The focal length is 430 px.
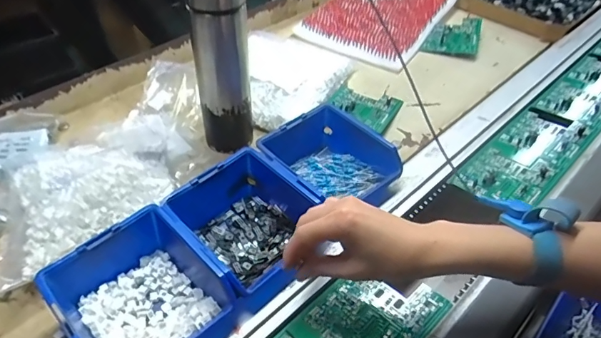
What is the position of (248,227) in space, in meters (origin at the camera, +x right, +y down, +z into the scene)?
(-0.056, 0.063, 0.465)

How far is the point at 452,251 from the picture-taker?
0.327 m

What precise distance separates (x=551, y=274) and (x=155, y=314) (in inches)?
13.09

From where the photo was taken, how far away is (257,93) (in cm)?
60.9

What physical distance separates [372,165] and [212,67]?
217 mm

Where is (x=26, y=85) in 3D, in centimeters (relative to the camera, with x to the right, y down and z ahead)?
(-120.1, -36.8, 189.3)

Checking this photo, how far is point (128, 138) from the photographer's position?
1.762 feet

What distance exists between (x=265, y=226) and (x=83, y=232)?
18.8 centimetres

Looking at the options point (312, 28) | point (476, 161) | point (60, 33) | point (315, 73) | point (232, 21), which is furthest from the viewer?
point (60, 33)

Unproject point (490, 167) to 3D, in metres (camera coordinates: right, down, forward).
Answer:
(0.232, -0.002, 0.528)

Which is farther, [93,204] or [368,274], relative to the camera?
[93,204]

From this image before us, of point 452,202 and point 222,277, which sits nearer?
point 222,277

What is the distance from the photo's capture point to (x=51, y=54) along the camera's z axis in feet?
6.362

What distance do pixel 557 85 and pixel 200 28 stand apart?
20.78 inches

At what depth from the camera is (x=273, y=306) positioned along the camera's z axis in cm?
39.4

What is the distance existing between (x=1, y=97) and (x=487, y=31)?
191.8cm

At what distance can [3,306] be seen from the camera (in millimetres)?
408

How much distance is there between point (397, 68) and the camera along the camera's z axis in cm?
69.8

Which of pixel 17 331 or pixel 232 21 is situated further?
pixel 232 21

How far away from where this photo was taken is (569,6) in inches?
31.88

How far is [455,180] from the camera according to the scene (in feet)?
1.689

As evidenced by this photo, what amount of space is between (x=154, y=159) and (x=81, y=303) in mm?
174

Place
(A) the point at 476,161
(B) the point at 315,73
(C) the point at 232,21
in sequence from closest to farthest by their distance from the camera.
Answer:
(C) the point at 232,21 → (A) the point at 476,161 → (B) the point at 315,73
